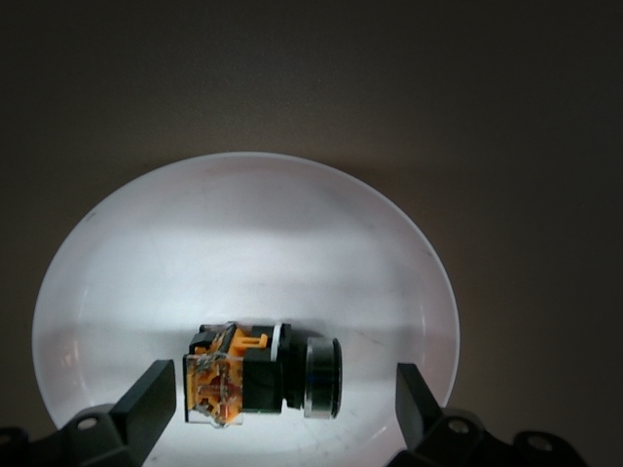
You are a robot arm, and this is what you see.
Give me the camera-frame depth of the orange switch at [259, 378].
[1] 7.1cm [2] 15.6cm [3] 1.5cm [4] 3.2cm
[2]

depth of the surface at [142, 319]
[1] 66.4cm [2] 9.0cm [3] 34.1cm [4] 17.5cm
[4]

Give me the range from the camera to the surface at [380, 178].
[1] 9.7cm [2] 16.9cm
[2]

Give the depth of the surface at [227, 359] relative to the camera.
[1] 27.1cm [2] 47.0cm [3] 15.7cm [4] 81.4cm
[3]

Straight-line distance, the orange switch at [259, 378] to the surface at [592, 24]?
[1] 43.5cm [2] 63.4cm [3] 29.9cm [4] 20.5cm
[4]

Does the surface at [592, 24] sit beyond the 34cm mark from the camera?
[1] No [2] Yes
[1]

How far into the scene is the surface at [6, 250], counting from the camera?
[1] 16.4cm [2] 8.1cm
[1]

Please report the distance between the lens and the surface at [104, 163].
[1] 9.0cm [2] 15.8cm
[2]

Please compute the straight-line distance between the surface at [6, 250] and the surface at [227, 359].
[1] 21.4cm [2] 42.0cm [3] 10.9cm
[3]

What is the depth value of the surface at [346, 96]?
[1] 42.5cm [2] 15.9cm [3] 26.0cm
[2]

